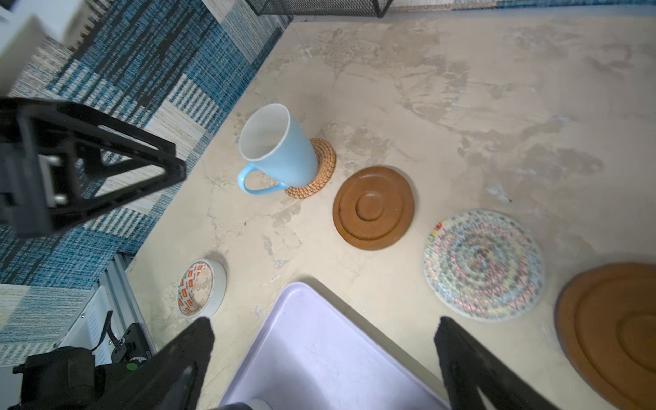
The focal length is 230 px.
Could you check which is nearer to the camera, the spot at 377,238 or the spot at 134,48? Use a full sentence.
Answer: From the camera's viewpoint, the closer of the spot at 377,238 and the spot at 134,48 is the spot at 377,238.
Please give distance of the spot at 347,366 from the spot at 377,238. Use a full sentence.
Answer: The spot at 347,366 and the spot at 377,238 are 14.3 cm apart.
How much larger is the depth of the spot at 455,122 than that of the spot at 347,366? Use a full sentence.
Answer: From the camera, the spot at 455,122 is more distant than the spot at 347,366 by 4.7 cm.
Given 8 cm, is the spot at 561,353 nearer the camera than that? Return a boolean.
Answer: False
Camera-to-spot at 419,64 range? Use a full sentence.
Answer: The camera is separated from the spot at 419,64 by 37.3 cm.
